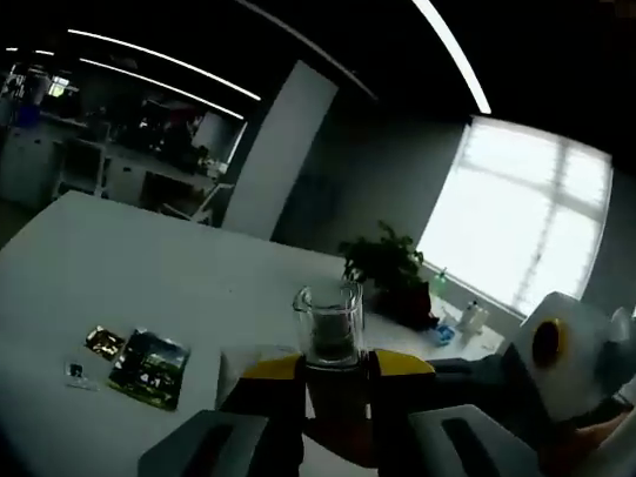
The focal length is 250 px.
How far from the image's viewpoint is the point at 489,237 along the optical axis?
1.96m

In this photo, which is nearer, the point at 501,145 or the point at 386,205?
the point at 501,145

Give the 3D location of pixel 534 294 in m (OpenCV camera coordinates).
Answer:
(1.892, 0.500, 1.533)

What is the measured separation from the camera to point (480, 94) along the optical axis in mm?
1622

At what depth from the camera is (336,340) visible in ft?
0.31

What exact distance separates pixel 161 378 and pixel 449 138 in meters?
3.05

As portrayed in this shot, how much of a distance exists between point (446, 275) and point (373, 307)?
1.56 metres

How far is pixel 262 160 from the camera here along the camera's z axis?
2837mm

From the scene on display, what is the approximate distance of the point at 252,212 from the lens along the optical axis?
3.02 metres

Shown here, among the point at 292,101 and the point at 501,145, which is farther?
the point at 292,101

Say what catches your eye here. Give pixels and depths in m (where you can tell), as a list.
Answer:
- matte white counter [96, 274]
- clear cap [330, 323]
- bright window [530, 227]
- leafy potted plant [389, 268]: 0.960 m

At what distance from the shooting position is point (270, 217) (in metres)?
3.22

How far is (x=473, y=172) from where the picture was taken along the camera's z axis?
7.122 ft

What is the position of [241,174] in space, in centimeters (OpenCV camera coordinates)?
(-89.9, -74.3, 275.2)

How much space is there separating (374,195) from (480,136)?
1.48 metres

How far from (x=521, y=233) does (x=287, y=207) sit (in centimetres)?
322.8

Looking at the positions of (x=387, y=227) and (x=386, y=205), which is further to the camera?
(x=386, y=205)

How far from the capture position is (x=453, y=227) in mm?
2262
